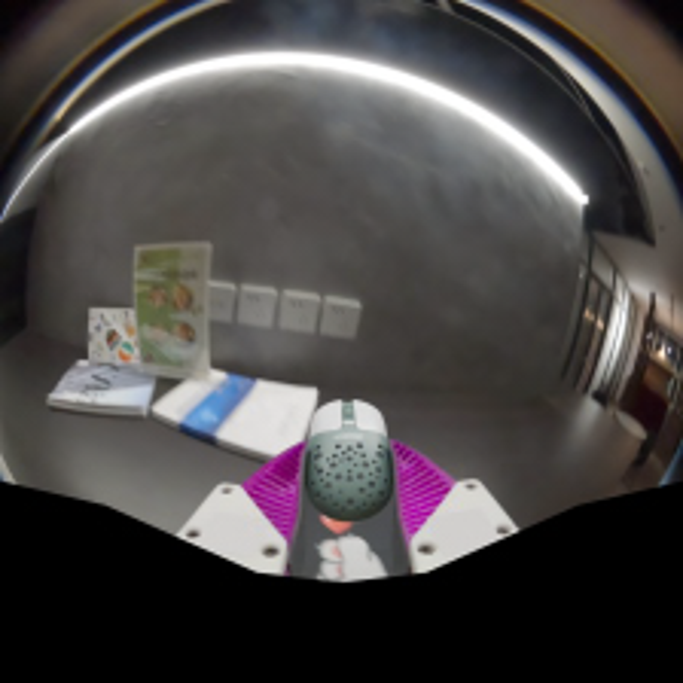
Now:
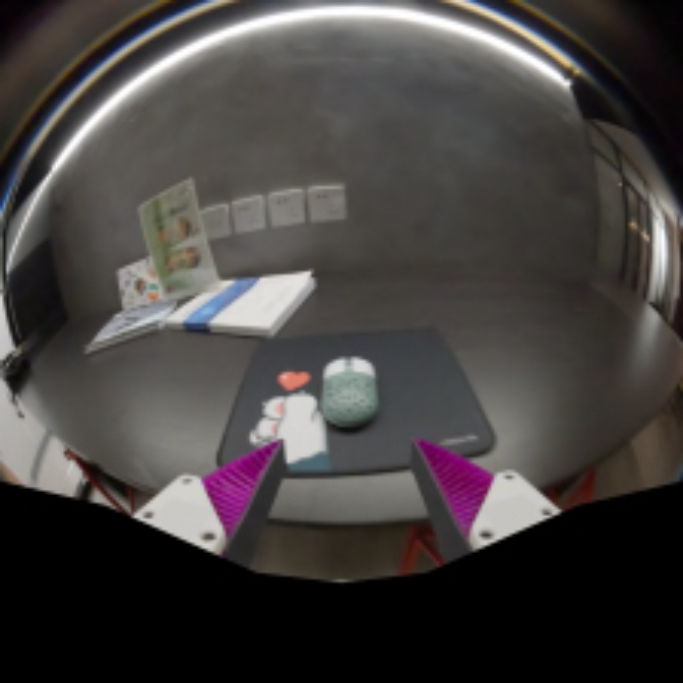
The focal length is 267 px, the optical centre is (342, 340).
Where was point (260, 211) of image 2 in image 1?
[270, 307]
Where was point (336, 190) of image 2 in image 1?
[353, 308]
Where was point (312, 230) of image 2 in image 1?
[319, 342]
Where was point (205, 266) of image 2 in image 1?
[198, 350]
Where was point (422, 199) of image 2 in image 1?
[427, 331]
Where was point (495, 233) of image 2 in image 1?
[478, 365]
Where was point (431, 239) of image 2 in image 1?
[424, 368]
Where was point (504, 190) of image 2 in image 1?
[496, 327]
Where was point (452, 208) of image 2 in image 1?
[449, 342]
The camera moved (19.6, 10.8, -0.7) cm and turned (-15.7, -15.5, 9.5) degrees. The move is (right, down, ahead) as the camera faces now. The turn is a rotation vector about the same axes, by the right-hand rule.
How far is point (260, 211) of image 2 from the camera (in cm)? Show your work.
In image 1: (270, 307)
Lens distortion: too large to triangulate
Estimated depth ≈ 65.8 cm
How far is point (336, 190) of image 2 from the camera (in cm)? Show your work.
In image 1: (353, 308)
Lens distortion: too large to triangulate
Estimated depth ≈ 62.7 cm
